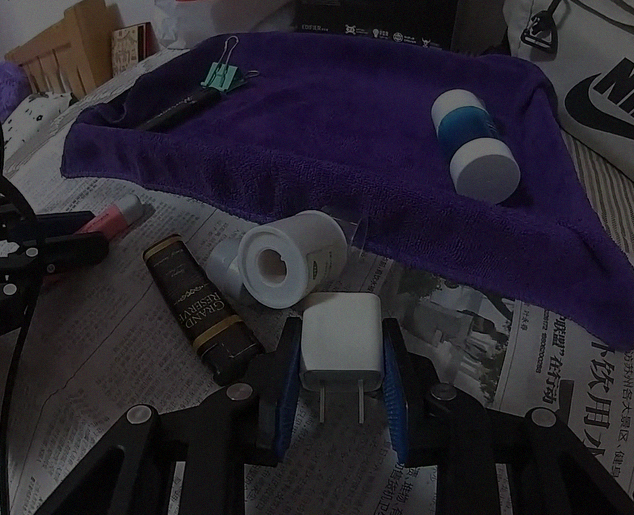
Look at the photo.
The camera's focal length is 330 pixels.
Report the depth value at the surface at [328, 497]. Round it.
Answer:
9 cm
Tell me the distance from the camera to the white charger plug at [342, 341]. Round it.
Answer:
10 cm
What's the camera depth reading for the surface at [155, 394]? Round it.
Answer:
11 cm
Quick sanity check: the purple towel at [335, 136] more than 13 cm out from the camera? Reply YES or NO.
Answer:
YES
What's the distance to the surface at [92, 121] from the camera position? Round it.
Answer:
20 cm
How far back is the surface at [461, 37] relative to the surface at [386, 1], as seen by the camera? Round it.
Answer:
6 cm
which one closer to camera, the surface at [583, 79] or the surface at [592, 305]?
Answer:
the surface at [592, 305]
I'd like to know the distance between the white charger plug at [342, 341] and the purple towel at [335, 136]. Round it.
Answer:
15 cm
